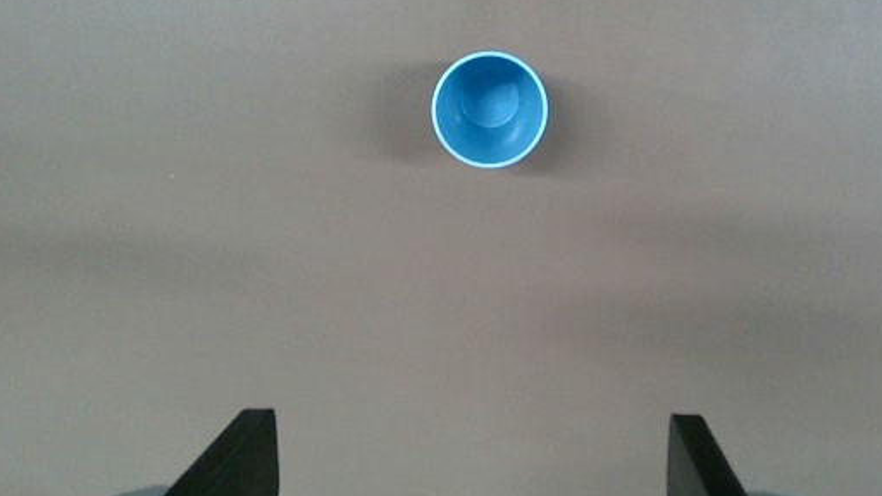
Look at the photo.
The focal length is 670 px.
**Question:** In the image, to point at the light-blue cup at (490, 109), up or down for the end effector? Tell me briefly.
**Answer:** Go up to aim at the light-blue cup at (490, 109).

**Question:** How far forward of the tool tip is the light-blue cup at (490, 109), along the tool axis? Tell me briefly.
**Answer:** About 398 millimetres.

